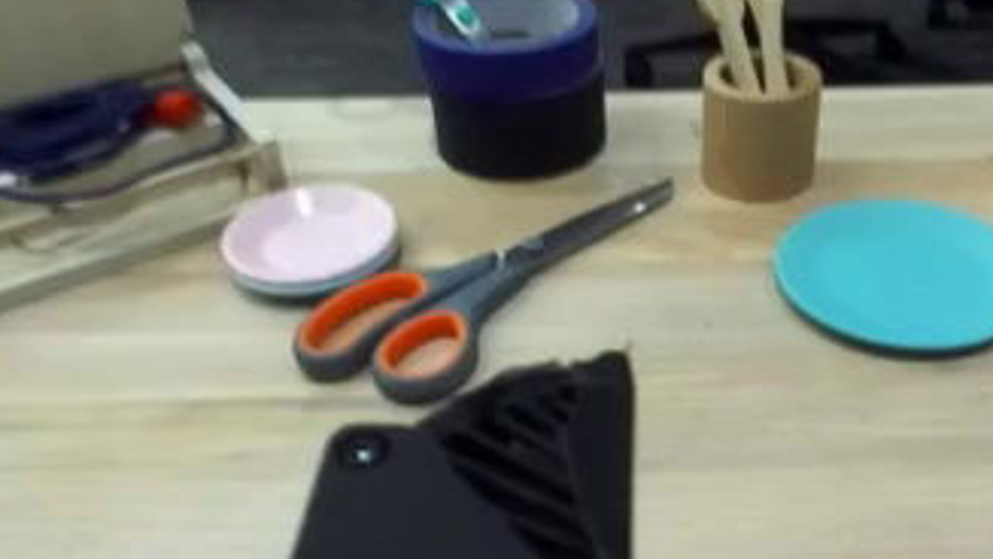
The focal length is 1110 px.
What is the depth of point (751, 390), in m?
0.447
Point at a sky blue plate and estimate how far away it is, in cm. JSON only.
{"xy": [900, 271], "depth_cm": 50.5}
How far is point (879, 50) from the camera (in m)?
2.667
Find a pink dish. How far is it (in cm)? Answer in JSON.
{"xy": [308, 235], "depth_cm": 52.0}
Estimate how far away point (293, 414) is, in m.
0.440
